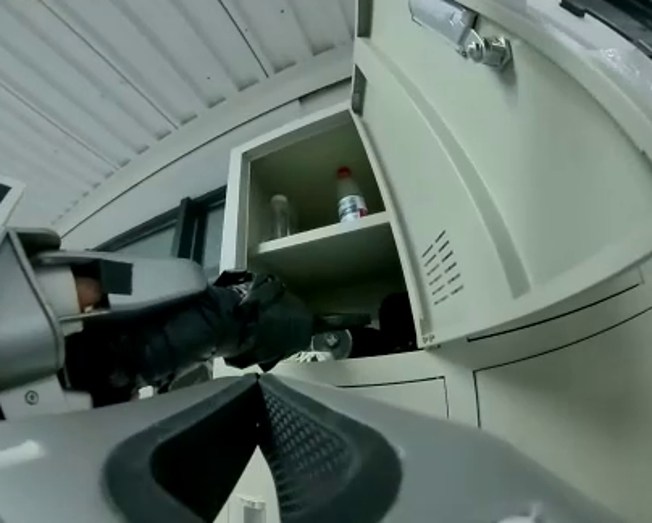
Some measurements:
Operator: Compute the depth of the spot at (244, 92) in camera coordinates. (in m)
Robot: 1.188 metres
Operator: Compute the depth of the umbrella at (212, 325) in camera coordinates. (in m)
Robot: 0.150 metres
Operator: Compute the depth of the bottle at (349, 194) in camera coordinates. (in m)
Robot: 0.532 metres
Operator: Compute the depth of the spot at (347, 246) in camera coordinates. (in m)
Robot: 0.442 metres
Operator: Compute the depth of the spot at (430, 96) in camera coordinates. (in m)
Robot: 0.201 metres
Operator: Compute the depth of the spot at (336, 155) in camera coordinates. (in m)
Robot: 0.528 metres
